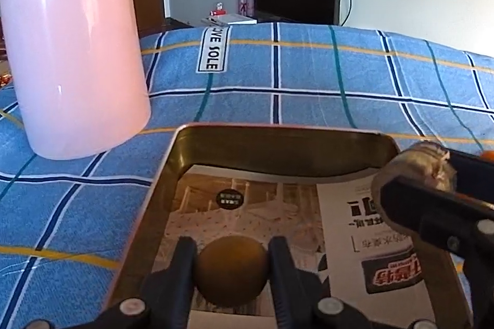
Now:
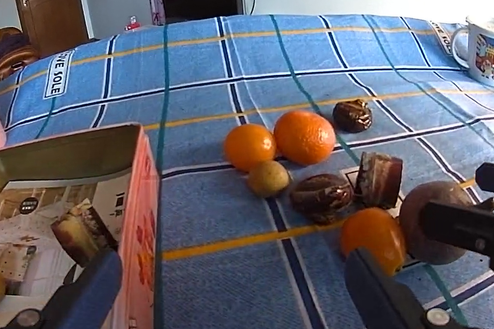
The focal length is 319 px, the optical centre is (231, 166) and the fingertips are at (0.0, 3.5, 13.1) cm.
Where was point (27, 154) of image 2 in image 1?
[234, 138]
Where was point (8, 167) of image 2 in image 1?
[201, 147]
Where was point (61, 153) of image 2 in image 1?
[279, 144]
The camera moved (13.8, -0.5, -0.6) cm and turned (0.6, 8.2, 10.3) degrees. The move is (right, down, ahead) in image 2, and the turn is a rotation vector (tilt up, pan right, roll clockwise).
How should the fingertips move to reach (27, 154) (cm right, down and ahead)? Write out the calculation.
Match in image 1: (234, 138)
Lens distortion: too large to triangulate
Depth ≈ 22.4 cm
Right of the camera ≈ -16.8 cm
Down from the camera ≈ -0.9 cm
From the fingertips = (right, down, depth) - fingertips = (-16.8, -0.9, 22.4) - (0.0, 3.5, 13.1) = (-16.8, -4.4, 9.3) cm
Would closing now pinch that exact spot? no
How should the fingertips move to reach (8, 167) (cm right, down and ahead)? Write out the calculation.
Match in image 1: (201, 147)
Lens distortion: too large to triangulate
Depth ≈ 22.7 cm
Right of the camera ≈ -19.3 cm
Down from the camera ≈ 0.1 cm
From the fingertips = (right, down, depth) - fingertips = (-19.3, 0.1, 22.7) - (0.0, 3.5, 13.1) = (-19.3, -3.4, 9.6) cm
Would closing now pinch that exact spot? no
